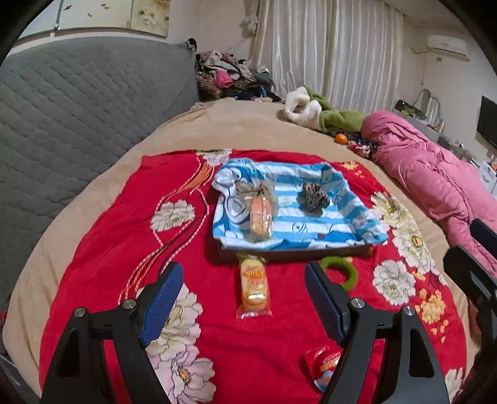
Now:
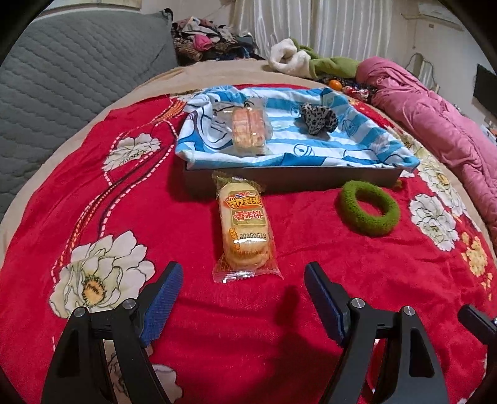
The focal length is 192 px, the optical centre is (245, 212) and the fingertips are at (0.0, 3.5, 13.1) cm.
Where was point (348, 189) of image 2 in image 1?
[323, 264]
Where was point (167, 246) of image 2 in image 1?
[209, 295]
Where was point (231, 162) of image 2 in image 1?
[248, 247]
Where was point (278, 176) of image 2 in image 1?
[277, 255]
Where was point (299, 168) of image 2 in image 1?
[291, 251]
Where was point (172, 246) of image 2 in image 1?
[212, 295]
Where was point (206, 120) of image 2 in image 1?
[231, 200]
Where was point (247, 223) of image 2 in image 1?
[256, 287]
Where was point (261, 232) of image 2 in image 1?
[263, 293]
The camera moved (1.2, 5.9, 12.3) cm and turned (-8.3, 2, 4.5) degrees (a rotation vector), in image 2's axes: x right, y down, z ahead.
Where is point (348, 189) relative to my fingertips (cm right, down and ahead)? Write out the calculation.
In image 1: (323, 264)
Lens distortion: too large to triangulate
Estimated depth ≈ 18.4 cm
Right of the camera ≈ 11.1 cm
Down from the camera ≈ -2.5 cm
From the fingertips = (right, down, depth) - fingertips = (11.1, -2.5, 18.4) - (0.0, 3.5, 13.1) = (11.1, -6.0, 5.3) cm
Would the fingertips close on that exact spot? no
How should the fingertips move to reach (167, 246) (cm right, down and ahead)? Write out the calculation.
In image 1: (209, 295)
Lens distortion: small
Without the rotation = (209, 295) rotated by (8.3, -2, -4.5) degrees = (209, 267)
Disparity in x = 209 - 167 = 42 px
Pixels from centre = 209 - 245 = -36 px
Depth = (focal length × move right - pixels from centre × move ahead) / disparity = (192 × 1.2 - (-36) × 12.3) / 42 = (230.4 - (-442.8)) / 42 = 673.2 / 42 = 16.0 cm
Right of the camera ≈ -7.0 cm
Down from the camera ≈ 3.0 cm
From the fingertips = (right, down, depth) - fingertips = (-7.0, 3.0, 16.0) - (0.0, 3.5, 13.1) = (-7.0, -0.5, 2.9) cm
Would the fingertips close on that exact spot? no
